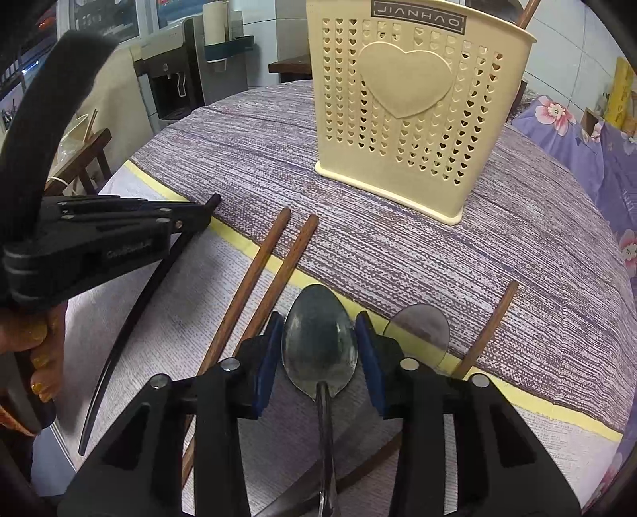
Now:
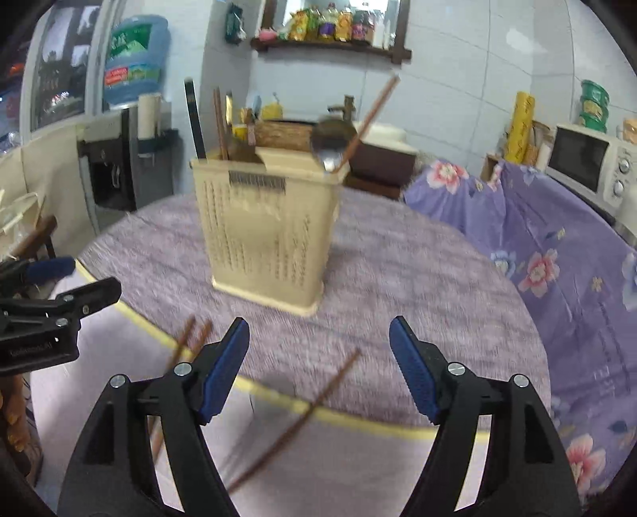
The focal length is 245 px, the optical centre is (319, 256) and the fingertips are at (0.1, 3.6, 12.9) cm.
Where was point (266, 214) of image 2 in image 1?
[430, 64]
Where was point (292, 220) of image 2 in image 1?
[469, 78]
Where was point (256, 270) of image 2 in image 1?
[391, 152]
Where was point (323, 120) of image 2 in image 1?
out of view
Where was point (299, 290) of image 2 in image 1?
[450, 188]
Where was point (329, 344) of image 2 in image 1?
[481, 270]
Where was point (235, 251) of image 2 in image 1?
[363, 123]
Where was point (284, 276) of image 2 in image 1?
[436, 163]
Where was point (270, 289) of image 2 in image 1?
[405, 183]
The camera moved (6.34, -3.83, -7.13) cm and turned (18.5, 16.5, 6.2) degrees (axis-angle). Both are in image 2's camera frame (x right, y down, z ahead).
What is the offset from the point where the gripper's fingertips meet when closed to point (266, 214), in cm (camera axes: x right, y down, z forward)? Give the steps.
Same point in image 1: (430, 64)
Lens distortion: too large to triangulate
Depth by eye ≈ 20.5 cm
Right of the camera = (x − centre x) × depth / focal length = (266 − 319) × 20.5 / 245 = -4.4 cm
Down from the camera = (y − centre y) × depth / focal length = (214 − 256) × 20.5 / 245 = -3.5 cm
From the fingertips = (right, down, depth) − fingertips = (-4.4, -3.5, 20.5) − (0.1, 3.6, 12.9) = (-4.5, -7.1, 7.6) cm
Between the fingers? no
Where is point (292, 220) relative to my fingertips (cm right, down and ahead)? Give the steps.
Same point in image 1: (469, 78)
Lens distortion: too large to triangulate
Depth by eye ≈ 20.3 cm
Right of the camera = (x − centre x) × depth / focal length = (292 − 319) × 20.3 / 245 = -2.2 cm
Down from the camera = (y − centre y) × depth / focal length = (220 − 256) × 20.3 / 245 = -3.0 cm
From the fingertips = (right, down, depth) − fingertips = (-2.2, -3.0, 20.3) − (0.1, 3.6, 12.9) = (-2.3, -6.6, 7.4) cm
Between the fingers? no
